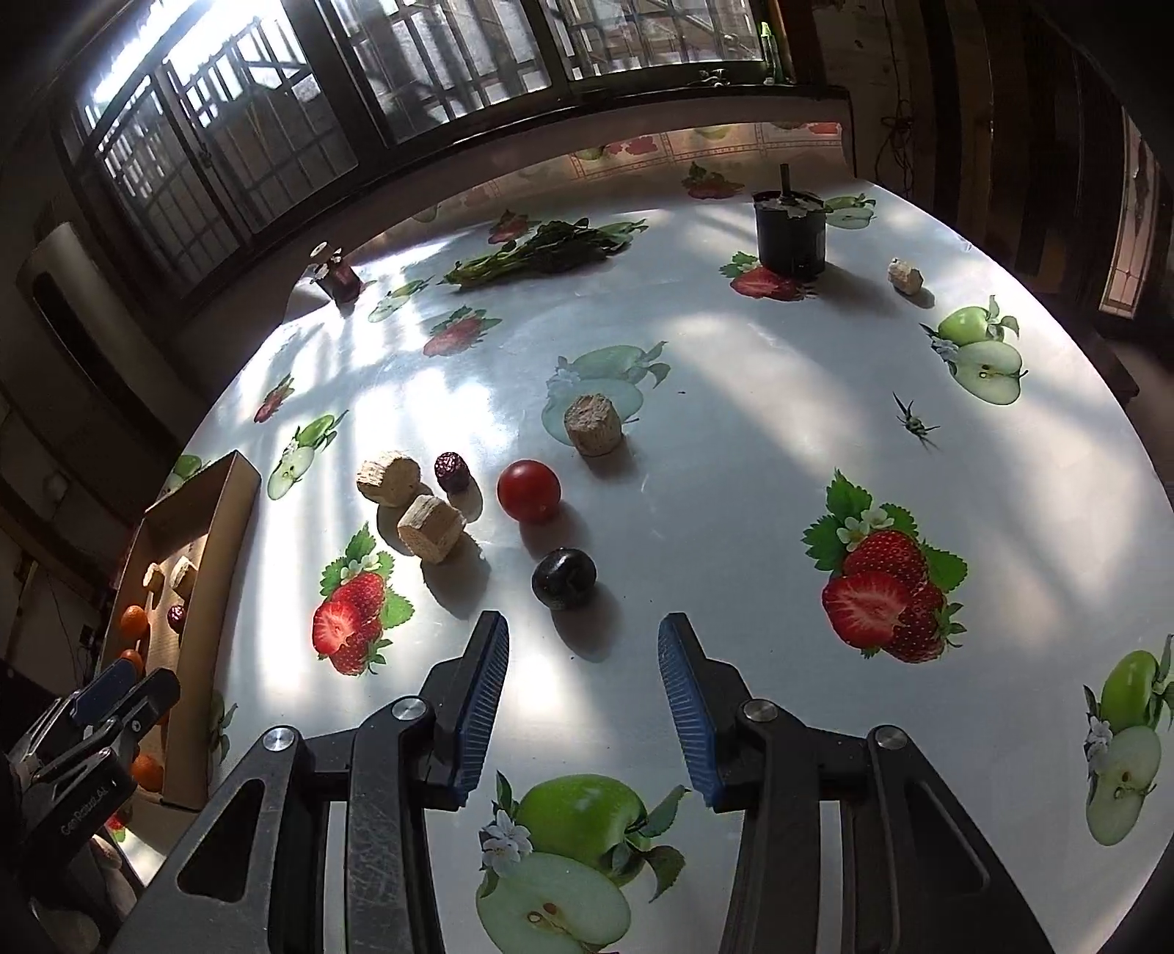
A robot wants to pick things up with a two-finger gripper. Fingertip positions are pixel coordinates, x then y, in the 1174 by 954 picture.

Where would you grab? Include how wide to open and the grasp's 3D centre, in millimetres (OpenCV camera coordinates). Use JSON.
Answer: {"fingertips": [[523, 618], [615, 553]], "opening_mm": 49, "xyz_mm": [-5, 34, 191]}

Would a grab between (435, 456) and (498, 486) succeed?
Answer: Yes

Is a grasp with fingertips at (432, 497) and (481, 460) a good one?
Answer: Yes

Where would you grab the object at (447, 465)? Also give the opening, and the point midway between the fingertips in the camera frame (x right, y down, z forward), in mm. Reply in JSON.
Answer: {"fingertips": [[429, 500], [484, 456]], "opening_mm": 41, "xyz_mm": [-71, -16, 251]}

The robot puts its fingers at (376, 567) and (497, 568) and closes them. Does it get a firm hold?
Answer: No

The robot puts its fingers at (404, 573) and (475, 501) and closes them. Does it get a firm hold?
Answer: Yes

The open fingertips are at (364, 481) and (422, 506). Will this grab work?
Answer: Yes

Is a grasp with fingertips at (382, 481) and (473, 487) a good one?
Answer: No

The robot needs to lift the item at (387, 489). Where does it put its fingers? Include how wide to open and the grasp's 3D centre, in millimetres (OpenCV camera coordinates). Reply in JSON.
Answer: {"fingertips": [[362, 519], [428, 454]], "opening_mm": 57, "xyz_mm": [-113, -12, 258]}

